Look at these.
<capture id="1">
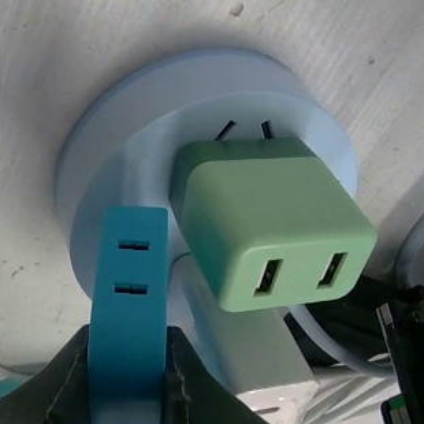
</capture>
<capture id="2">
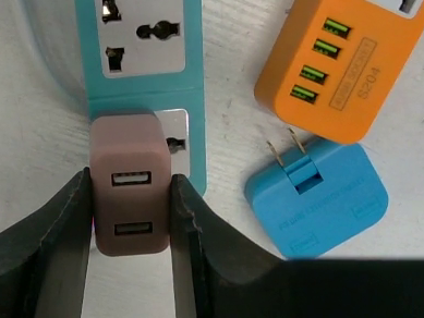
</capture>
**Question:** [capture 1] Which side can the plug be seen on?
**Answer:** right

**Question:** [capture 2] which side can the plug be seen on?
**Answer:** right

